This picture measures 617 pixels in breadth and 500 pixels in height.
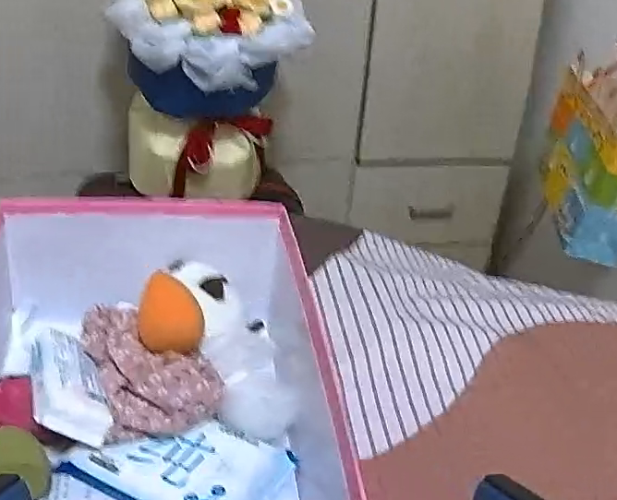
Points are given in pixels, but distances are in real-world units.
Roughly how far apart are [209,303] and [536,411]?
25.4 cm

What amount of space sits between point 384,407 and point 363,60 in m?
0.797

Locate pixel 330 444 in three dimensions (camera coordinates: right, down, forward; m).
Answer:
(0.011, 0.091, 0.318)

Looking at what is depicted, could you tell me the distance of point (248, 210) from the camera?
1.550 ft

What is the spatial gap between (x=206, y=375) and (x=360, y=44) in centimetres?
85.7

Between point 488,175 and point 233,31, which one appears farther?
point 488,175

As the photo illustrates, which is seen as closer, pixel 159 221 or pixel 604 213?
pixel 159 221

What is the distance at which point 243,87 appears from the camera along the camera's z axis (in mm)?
854

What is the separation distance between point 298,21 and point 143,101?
0.247 meters

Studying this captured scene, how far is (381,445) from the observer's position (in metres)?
0.438

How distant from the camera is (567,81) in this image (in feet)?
3.355

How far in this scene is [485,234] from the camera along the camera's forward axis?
55.55 inches

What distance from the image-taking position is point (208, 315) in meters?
0.433

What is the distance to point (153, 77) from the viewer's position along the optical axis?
0.824 meters

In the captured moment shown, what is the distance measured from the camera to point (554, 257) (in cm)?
122.8

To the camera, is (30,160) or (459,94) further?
(459,94)

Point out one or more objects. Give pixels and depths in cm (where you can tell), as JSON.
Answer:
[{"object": "bouquet", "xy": [203, 55], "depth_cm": 77.9}, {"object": "orange sponge", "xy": [172, 311], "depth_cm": 38.8}, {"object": "bedspread", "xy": [515, 416], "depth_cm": 47.7}, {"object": "floral cloth", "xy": [151, 377], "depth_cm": 37.6}, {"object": "white plush toy", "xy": [238, 322], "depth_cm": 44.5}, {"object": "green sponge", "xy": [15, 458]}]

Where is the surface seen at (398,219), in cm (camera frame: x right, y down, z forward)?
(17.4, -6.1, 132.3)
